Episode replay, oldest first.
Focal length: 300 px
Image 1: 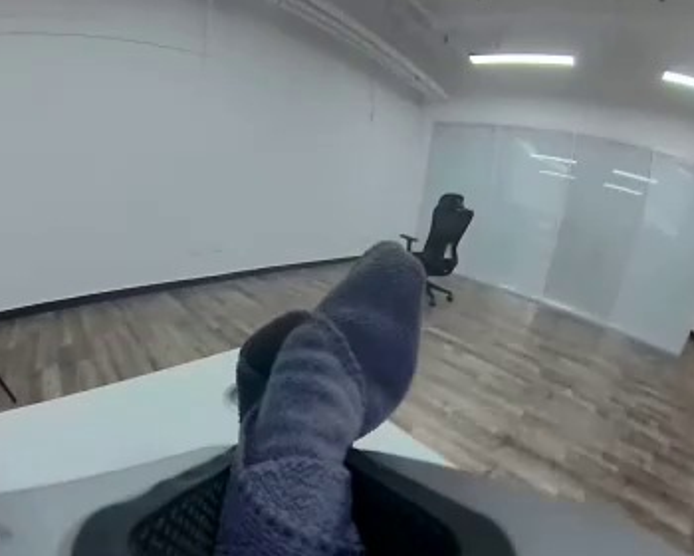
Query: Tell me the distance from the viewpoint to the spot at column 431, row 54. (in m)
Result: 3.88
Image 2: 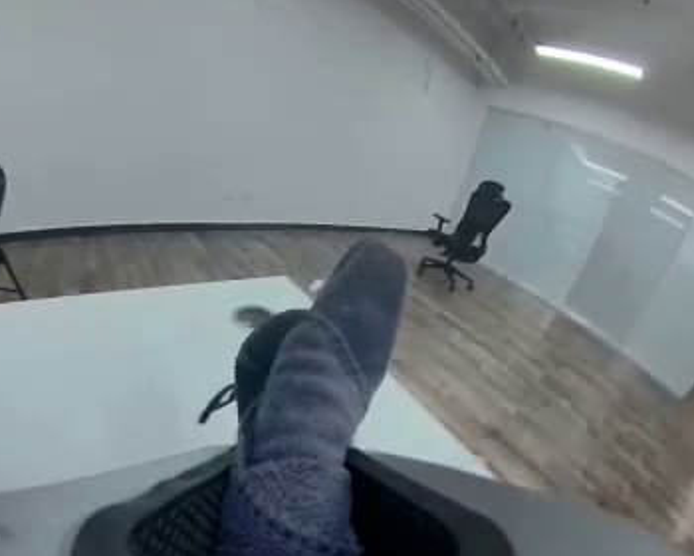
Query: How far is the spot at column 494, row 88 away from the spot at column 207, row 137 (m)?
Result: 4.08
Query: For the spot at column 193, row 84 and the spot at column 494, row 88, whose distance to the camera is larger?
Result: spot at column 494, row 88
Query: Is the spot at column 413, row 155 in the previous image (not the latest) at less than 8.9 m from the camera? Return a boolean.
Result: True
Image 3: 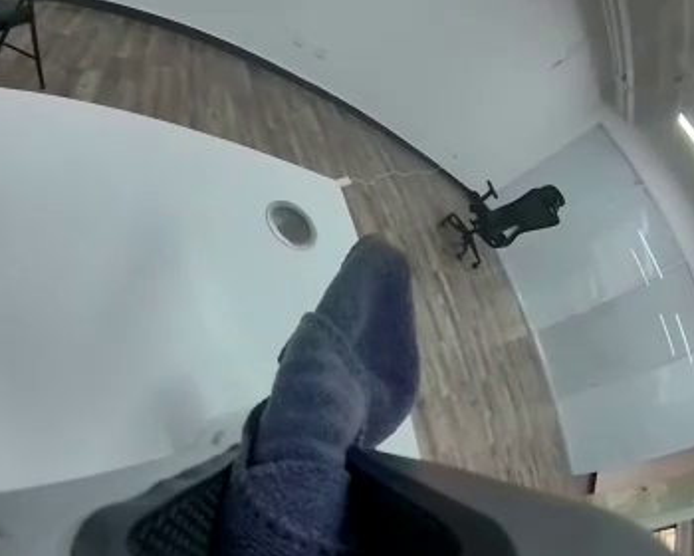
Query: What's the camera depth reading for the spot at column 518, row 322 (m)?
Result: 3.54
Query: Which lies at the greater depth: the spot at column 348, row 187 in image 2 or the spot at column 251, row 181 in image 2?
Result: spot at column 348, row 187 in image 2
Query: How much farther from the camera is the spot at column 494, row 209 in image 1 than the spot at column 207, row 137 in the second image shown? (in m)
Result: 1.89
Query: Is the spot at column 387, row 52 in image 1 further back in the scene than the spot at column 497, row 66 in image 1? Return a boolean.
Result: False
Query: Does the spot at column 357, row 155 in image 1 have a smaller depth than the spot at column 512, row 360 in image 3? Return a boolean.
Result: False
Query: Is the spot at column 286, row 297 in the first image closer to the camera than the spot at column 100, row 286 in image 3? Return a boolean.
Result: False
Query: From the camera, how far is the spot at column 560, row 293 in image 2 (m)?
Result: 3.68
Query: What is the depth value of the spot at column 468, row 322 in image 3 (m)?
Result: 2.42
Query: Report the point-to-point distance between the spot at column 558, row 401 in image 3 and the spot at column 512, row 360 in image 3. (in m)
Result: 1.53
